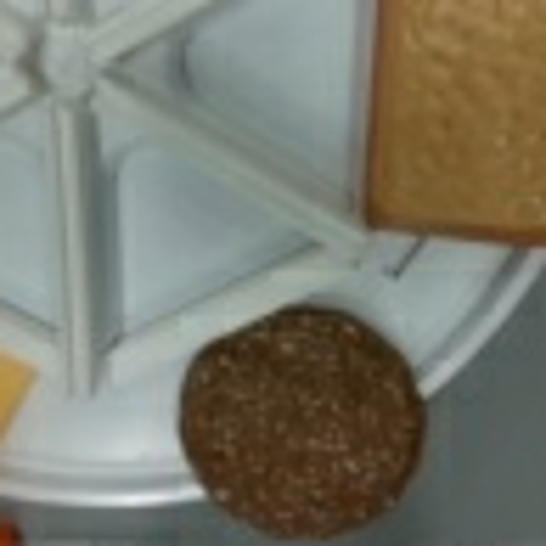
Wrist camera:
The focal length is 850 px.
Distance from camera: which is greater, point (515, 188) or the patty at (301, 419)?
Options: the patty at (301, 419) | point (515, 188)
the patty at (301, 419)
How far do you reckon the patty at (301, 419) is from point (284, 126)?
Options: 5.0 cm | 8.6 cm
8.6 cm
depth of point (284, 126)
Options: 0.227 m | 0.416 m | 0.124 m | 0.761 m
0.227 m
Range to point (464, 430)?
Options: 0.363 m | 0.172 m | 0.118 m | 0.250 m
0.363 m
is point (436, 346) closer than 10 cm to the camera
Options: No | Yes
No
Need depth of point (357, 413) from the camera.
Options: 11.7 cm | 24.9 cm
24.9 cm
